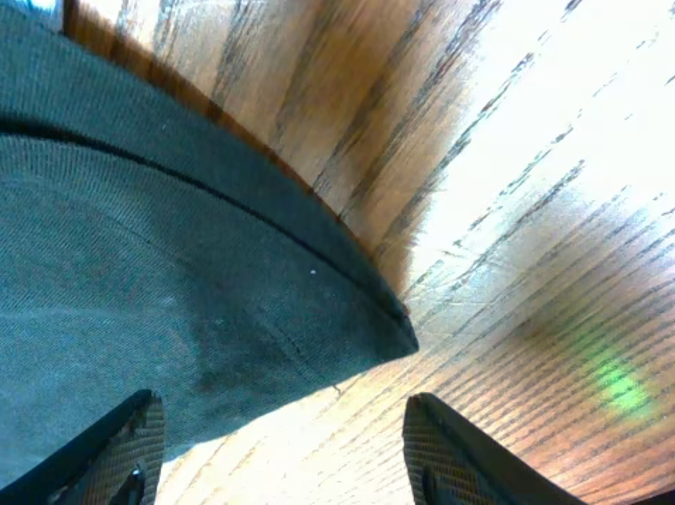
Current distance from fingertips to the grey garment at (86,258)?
57 mm.
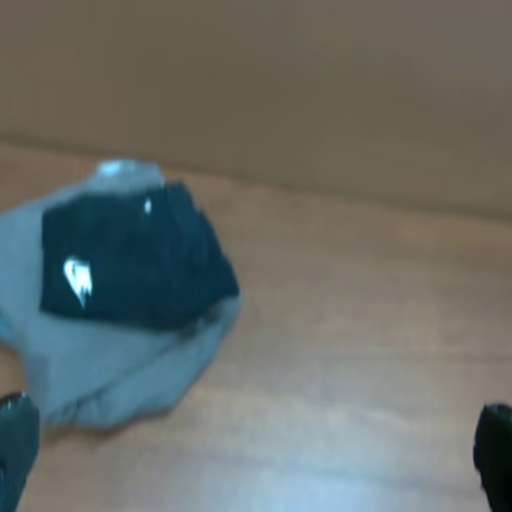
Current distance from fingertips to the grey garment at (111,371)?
397 mm.
